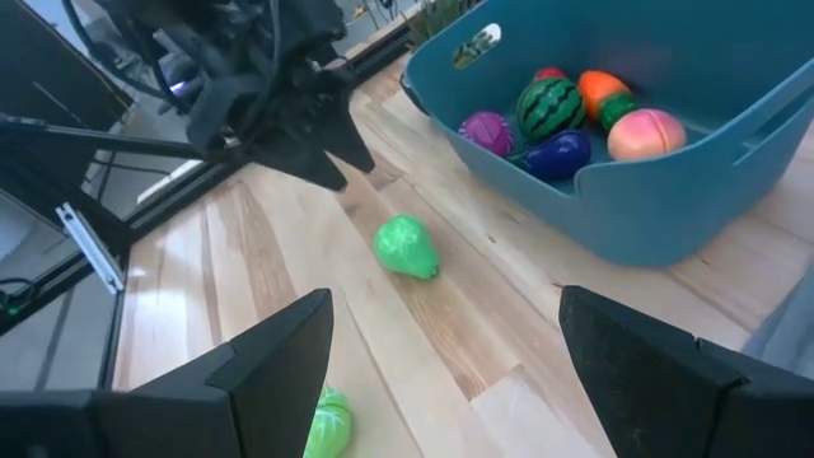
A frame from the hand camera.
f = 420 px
Q1. I need the width of the striped watermelon. (Unit: cm)
A1. roughly 5.7cm

Q2. Work out how far the orange carrot is from the camera's viewpoint. (Unit: cm)
A2. roughly 36.8cm

Q3. How much distance lies between the striped watermelon seen at x=550, y=107 and the purple eggplant seen at x=555, y=155, point to point? (Unit: cm)
A3. roughly 4.6cm

